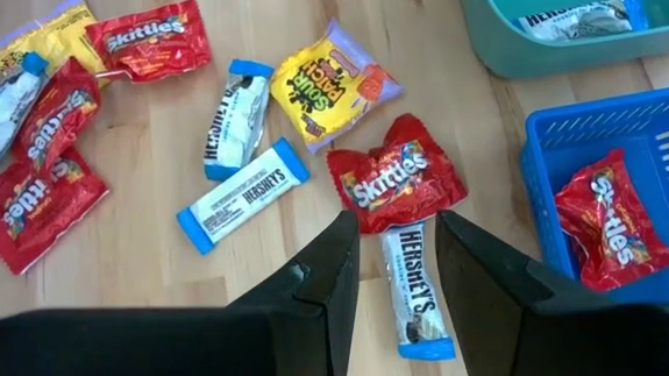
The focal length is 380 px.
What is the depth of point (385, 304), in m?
0.25
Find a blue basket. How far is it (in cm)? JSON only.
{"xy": [547, 134], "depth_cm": 23.0}
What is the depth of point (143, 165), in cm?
27.4
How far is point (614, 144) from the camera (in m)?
0.26
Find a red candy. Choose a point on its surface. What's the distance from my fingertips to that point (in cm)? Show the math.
Where the fingertips would meet: at (407, 232), depth: about 10.9 cm
Red candy: at (611, 226), depth: about 23.5 cm
Forward = object depth - fingertip depth = 23.5 - 10.9 = 12.6 cm
Right of the fingertips: about 14.0 cm
Down from the fingertips: about 1.8 cm
Distance = sqrt(forward^2 + right^2 + down^2) = sqrt(12.6^2 + 14.0^2 + 1.8^2) = 18.9 cm
